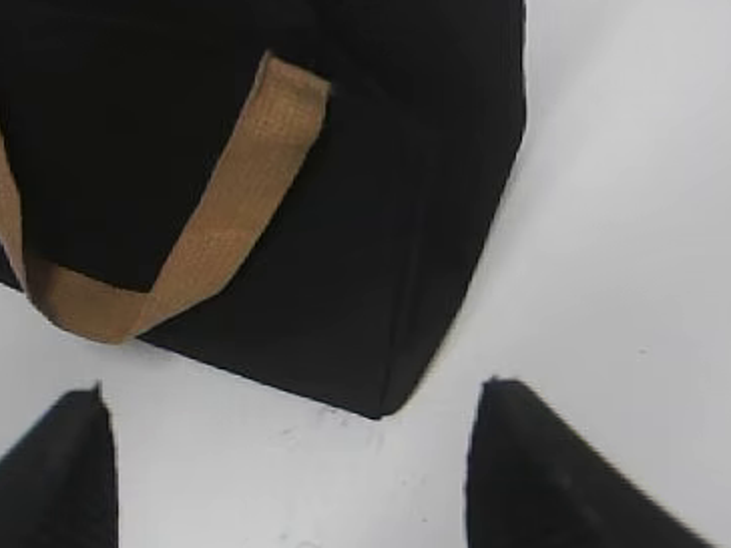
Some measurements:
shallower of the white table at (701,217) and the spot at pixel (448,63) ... the spot at pixel (448,63)
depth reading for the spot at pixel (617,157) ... 48.0 centimeters
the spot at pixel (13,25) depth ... 30.4 centimeters
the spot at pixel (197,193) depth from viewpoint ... 34.6 centimeters
